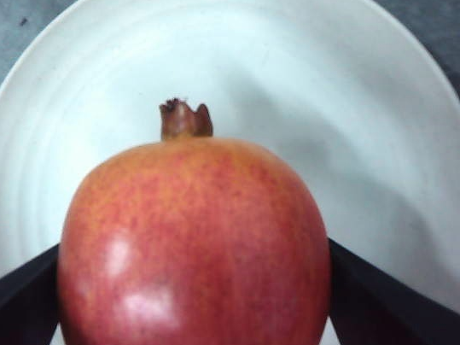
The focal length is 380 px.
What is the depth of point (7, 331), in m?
0.086
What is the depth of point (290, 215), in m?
0.088
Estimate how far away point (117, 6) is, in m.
0.167
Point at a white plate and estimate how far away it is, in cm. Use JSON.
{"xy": [303, 70], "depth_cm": 16.6}
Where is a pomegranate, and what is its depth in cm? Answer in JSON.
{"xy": [193, 260], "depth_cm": 7.8}
